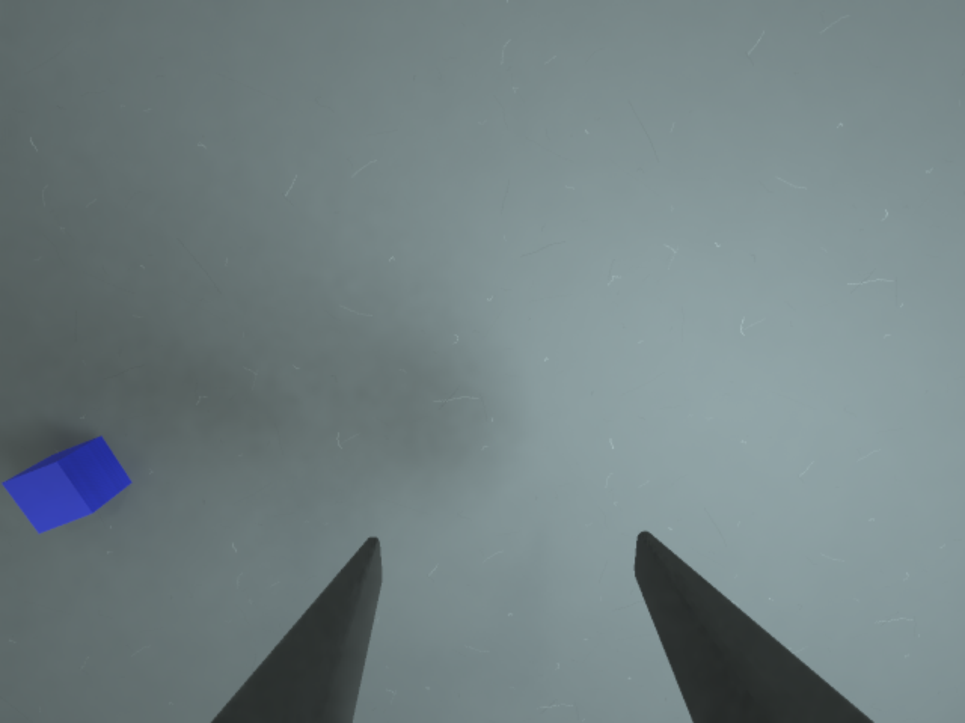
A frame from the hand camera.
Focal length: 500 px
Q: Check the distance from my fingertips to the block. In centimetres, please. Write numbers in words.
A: Seventeen centimetres
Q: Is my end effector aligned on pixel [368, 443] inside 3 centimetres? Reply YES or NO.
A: NO
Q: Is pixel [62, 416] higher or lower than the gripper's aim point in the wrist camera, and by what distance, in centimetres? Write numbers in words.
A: Up by two centimetres
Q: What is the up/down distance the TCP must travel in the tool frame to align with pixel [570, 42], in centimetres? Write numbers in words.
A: Up by fifteen centimetres
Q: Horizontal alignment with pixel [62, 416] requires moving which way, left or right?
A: Left
